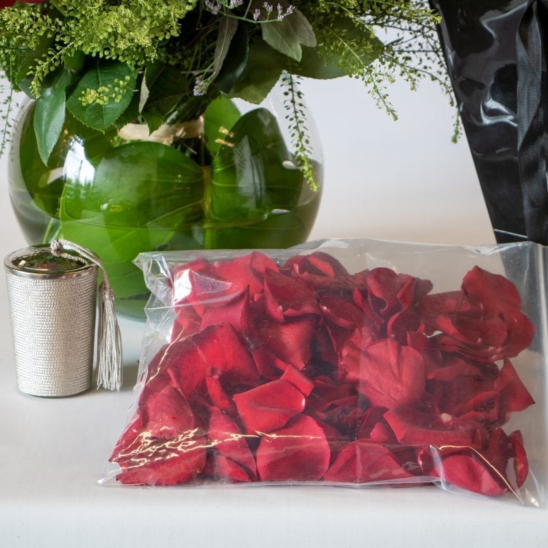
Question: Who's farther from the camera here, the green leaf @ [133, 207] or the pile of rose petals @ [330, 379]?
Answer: The green leaf

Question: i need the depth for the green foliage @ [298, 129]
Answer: 818 mm

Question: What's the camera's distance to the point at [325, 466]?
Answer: 701 mm

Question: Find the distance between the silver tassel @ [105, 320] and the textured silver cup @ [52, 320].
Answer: 37 mm

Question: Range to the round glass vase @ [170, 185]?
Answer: 825 mm

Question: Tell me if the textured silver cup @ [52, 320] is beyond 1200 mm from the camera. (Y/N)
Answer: N

